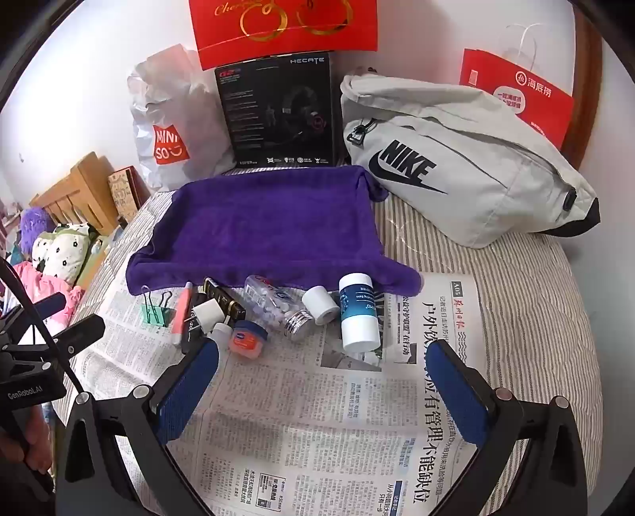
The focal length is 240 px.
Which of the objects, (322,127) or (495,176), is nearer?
(495,176)

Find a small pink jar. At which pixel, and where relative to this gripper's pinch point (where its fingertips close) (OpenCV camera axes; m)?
(247, 339), offset (-0.075, 0.031, 0.096)

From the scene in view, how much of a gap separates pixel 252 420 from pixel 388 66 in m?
0.564

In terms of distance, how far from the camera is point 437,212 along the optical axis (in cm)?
30.5

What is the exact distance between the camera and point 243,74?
30.2 centimetres

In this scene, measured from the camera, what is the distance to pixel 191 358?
8.2cm

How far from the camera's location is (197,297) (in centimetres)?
27.1

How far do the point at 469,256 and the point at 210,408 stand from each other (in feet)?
1.196

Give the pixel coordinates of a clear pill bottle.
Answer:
(278, 308)

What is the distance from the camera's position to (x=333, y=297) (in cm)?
27.2

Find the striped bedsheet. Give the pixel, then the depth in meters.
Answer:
(528,301), 0.243 meters

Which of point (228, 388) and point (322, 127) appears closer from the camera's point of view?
point (228, 388)

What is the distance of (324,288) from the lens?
273 millimetres

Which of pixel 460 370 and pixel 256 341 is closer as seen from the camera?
pixel 460 370

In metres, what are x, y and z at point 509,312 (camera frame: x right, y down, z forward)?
(0.234, 0.052, 0.238)

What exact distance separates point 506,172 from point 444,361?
0.245 meters

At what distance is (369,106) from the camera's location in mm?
316

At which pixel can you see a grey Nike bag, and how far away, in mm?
(464,167), 242 mm

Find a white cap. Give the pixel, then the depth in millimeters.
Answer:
(320, 303), 239 millimeters

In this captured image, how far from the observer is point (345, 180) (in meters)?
0.376

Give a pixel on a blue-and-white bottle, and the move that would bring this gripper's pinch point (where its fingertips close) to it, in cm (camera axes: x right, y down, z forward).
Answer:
[356,313], offset (3.0, 0.3, 9.3)

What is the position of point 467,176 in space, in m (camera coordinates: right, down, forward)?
(0.174, -0.113, 0.241)

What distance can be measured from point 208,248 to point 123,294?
0.168 metres
